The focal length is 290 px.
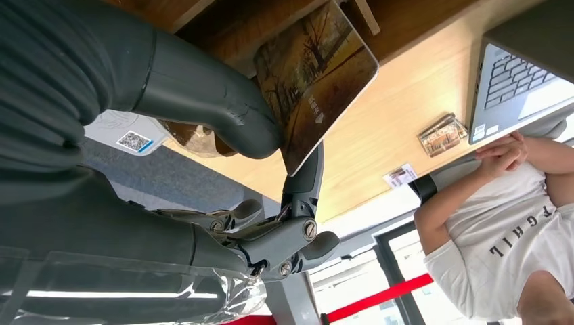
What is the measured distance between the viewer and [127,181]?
155.8cm

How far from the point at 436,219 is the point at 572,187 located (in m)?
0.338

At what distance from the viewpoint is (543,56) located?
9.99 inches

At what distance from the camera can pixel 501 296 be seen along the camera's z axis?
30.80 inches

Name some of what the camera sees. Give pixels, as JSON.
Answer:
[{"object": "room key card", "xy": [315, 74]}]

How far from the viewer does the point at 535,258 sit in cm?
76.7

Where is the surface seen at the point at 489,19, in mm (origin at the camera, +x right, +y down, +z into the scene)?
(218, -157, 308)

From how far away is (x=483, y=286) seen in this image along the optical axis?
804 millimetres

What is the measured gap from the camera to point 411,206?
3.185 meters

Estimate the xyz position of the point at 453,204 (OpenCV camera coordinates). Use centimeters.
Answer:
(49.9, 11.4, 86.1)

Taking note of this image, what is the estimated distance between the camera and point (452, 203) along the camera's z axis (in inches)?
33.87

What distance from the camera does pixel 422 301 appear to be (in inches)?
125.15
